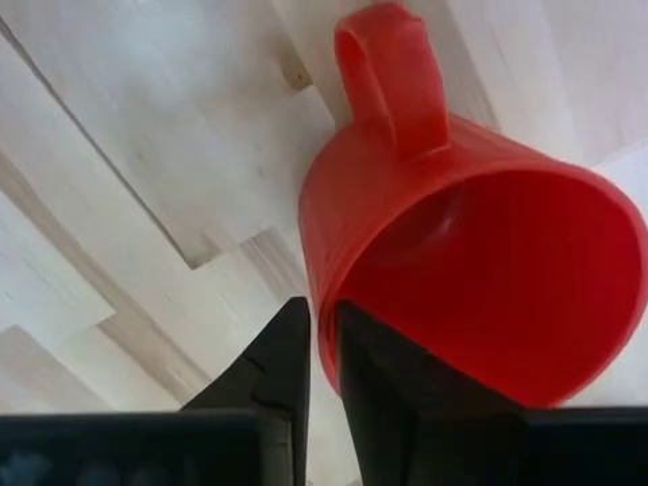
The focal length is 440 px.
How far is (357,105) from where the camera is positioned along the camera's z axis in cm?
16.7

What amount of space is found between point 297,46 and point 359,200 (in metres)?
0.080

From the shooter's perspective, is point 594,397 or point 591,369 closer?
point 591,369

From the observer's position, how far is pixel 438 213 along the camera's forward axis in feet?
0.609

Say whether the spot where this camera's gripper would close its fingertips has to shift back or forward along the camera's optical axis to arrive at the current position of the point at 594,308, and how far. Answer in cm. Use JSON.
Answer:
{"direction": "forward", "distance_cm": 2.5}

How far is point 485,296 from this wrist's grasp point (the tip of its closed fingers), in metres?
0.081

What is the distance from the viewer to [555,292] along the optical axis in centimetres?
14.6

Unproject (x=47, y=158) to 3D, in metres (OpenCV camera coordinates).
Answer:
(-0.110, -0.034, 0.165)

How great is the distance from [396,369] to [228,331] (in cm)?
15.7

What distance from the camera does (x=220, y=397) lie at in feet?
0.193

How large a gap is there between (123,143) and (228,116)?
43 mm

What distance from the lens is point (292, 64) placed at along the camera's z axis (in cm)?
16.3

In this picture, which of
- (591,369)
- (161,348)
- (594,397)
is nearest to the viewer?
(591,369)

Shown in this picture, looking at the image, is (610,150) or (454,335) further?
(610,150)

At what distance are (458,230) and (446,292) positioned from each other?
0.089ft

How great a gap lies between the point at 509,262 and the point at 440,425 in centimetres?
12.2

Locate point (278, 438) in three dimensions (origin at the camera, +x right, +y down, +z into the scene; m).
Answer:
(-0.004, 0.016, 0.035)

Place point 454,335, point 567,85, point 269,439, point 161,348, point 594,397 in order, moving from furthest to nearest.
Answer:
1. point 594,397
2. point 161,348
3. point 567,85
4. point 454,335
5. point 269,439

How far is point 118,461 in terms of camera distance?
34mm

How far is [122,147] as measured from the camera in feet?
0.551

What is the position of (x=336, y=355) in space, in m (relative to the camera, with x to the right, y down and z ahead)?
(0.003, 0.027, 0.106)

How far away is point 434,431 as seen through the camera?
5.7 centimetres

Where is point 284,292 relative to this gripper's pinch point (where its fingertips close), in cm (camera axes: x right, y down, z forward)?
(-2.2, 0.5, 9.9)

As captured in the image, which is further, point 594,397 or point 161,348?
point 594,397

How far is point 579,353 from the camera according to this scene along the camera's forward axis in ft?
0.438

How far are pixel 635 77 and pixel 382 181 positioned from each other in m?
0.143

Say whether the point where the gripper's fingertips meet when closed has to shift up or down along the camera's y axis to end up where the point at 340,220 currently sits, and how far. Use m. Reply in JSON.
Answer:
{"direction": "up", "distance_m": 0.024}
